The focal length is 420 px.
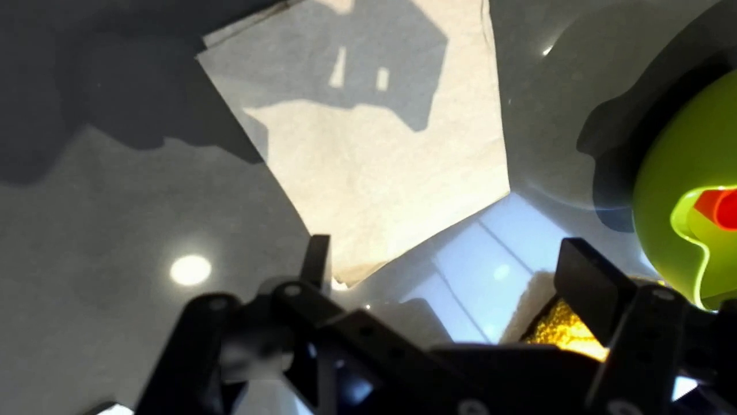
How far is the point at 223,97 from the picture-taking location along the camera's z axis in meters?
0.189

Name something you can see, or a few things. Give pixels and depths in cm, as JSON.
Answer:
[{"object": "white paper napkin", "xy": [386, 166], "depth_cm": 24.1}, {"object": "table", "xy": [116, 236], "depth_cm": 20.4}, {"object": "round glare", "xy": [190, 270], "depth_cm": 22.9}]

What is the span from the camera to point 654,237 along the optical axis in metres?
0.274

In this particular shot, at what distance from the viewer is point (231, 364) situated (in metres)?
0.105

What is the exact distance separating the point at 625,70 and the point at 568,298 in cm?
19.1

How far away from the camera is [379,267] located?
0.926 ft

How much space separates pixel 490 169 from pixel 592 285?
0.143 m

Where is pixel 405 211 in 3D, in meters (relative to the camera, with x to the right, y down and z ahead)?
(0.022, 0.002, 0.264)

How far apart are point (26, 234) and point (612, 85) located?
334 millimetres

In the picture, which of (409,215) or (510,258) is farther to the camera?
(510,258)

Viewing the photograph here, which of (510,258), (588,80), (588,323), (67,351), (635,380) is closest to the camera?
(635,380)

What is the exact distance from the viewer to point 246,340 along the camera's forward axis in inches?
4.29

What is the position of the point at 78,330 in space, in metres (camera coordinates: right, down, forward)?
(-0.153, 0.064, 0.222)

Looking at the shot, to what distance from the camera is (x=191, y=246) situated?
0.728 feet

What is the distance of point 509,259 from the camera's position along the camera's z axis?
1.084 feet

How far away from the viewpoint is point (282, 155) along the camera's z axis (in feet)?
0.701

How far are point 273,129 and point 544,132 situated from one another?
0.174 m

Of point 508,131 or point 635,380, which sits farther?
point 508,131
